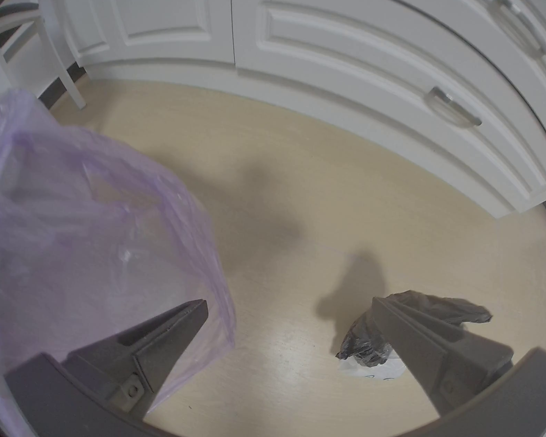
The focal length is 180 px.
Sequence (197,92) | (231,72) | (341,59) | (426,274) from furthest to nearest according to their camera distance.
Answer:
(197,92)
(231,72)
(426,274)
(341,59)

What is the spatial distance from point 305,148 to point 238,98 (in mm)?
210

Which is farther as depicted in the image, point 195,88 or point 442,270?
point 195,88

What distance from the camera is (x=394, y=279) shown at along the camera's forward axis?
0.811 ft

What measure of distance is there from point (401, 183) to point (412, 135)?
0.327ft

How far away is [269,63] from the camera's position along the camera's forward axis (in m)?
0.261

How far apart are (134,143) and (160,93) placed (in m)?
0.183

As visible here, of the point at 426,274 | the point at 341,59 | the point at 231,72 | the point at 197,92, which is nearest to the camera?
the point at 341,59

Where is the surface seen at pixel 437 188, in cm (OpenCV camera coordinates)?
(37.3, -6.5, 30.9)

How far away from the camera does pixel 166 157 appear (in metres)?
0.306

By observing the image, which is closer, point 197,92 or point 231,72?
point 231,72

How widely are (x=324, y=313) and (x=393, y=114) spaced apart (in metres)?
0.350

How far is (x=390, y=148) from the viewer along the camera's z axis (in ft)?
1.075

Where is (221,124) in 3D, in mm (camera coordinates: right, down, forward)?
(-108, -191, 337)

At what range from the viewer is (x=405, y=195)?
299 millimetres

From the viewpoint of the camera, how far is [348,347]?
15.5 cm

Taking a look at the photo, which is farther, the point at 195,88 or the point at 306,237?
the point at 195,88

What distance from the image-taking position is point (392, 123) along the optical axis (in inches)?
10.67

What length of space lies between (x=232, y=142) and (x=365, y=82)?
260 millimetres

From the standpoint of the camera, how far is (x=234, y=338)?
216 millimetres

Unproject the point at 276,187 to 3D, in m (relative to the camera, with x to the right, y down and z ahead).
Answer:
(0.005, -0.052, 0.293)

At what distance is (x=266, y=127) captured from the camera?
0.338 meters

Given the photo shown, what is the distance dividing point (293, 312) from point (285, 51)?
40.9 centimetres
